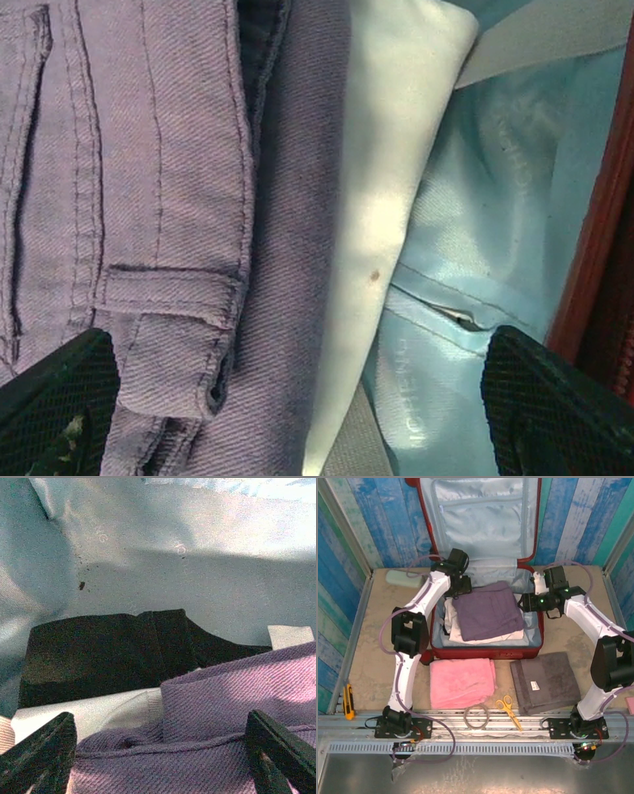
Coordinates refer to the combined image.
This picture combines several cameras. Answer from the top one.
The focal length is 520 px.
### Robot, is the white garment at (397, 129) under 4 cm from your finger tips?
Nope

